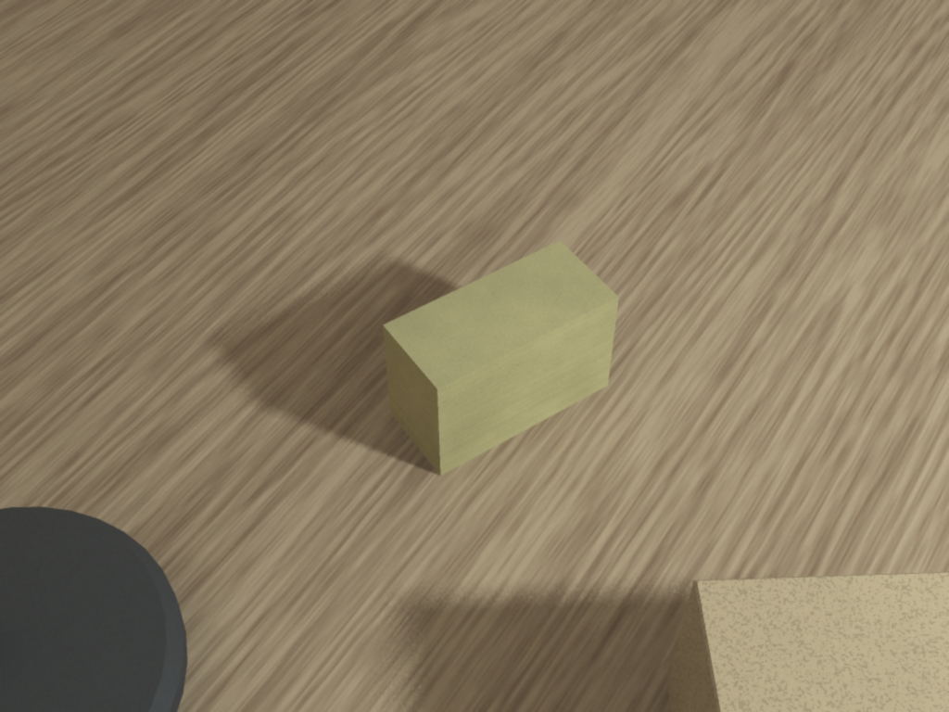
- the point at (473,362) distance from viewpoint (cm): 46.8
- closest to lens, the point at (607,351) or the point at (100,692): point at (100,692)
- the block seen at (499,355) depth (from camera) (cm): 47.0
- extra camera distance the point at (555,336) compared to the point at (899,648) (cm): 11.5
- depth to the point at (941,685) (cm): 36.0
- the point at (566,317) distance to camera (cm): 48.3
- estimated 3D distance, the point at (566,317) to the block seen at (499,355) (cm): 3.3
